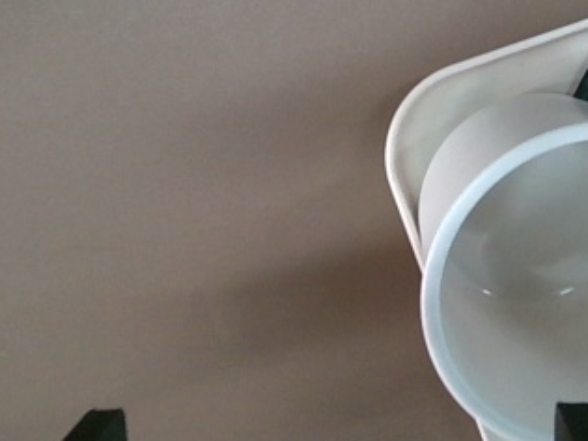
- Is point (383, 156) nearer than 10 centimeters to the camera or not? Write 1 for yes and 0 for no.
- 0
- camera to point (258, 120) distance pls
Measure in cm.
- 26.9 centimeters
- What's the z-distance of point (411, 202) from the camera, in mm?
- 267 millimeters
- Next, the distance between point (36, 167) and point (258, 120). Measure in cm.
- 8.5 centimeters
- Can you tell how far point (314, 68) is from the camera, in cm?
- 26.1 centimeters
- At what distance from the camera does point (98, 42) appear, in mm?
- 266 millimeters
